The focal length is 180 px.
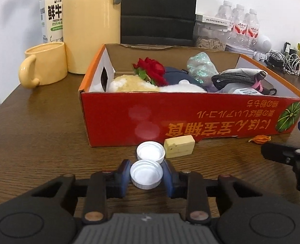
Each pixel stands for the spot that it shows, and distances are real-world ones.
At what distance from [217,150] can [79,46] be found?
1.086 ft

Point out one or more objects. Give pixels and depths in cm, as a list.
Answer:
- red flower (152, 70): 23.5 cm
- white bottle cap (146, 174): 14.3 cm
- red cardboard box (196, 117): 18.8 cm
- yellow thermos jug (91, 16): 30.8 cm
- small pale wooden block (178, 146): 18.4 cm

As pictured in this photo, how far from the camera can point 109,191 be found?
9.6 centimetres

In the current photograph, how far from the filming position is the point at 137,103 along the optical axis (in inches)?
6.57

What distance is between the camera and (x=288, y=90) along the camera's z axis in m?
0.245

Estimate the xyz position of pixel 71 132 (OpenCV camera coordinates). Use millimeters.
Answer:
(-102, 14, 219)

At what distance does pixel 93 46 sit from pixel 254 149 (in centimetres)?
35.3

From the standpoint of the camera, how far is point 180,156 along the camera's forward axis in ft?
0.640

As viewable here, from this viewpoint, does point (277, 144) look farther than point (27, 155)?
No

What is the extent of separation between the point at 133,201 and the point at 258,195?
108 mm

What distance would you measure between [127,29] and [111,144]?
396mm

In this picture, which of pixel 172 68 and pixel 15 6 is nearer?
pixel 172 68

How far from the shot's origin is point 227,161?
19.3cm

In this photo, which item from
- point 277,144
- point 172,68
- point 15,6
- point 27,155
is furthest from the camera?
point 15,6

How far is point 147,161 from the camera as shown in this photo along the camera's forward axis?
0.495 ft

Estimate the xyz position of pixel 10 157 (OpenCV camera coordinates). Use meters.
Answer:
(-0.173, 0.045, 0.169)

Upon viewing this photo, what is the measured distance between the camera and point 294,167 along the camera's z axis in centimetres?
11.5

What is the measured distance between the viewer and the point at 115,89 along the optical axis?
22.3 cm
